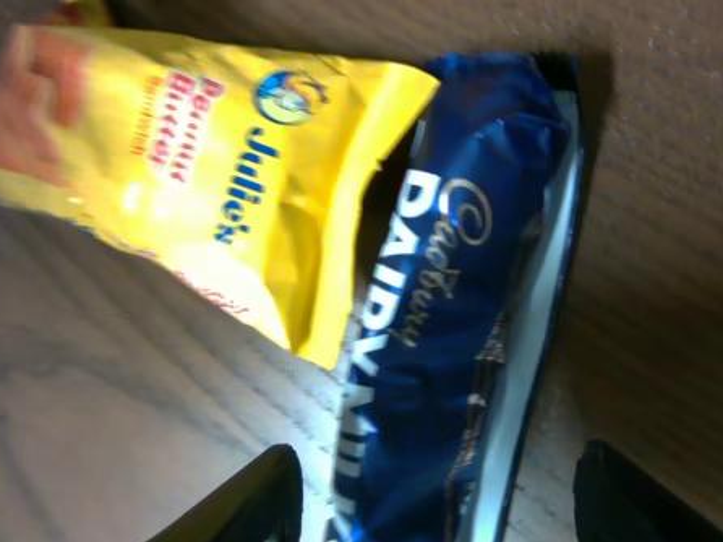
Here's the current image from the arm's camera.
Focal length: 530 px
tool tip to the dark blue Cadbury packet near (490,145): 6 centimeters
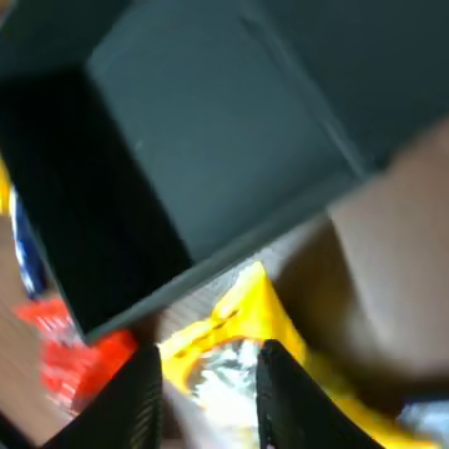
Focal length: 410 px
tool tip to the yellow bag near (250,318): 13 centimeters
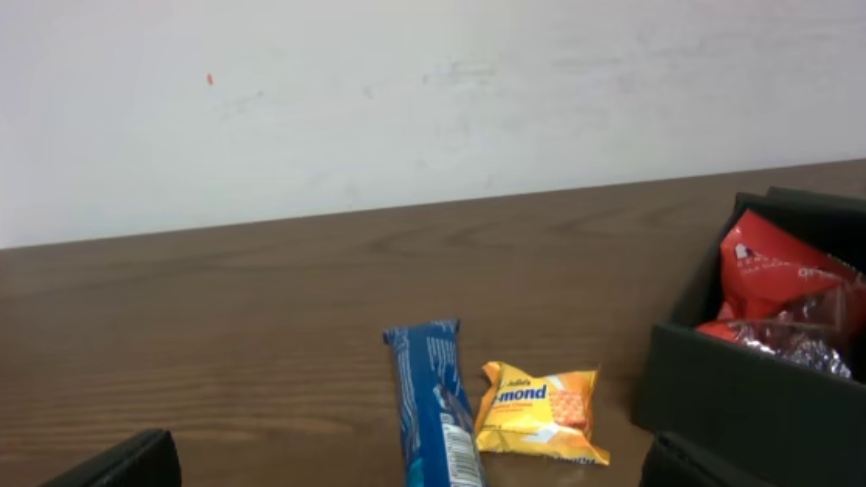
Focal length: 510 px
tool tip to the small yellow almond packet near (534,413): 20 centimeters
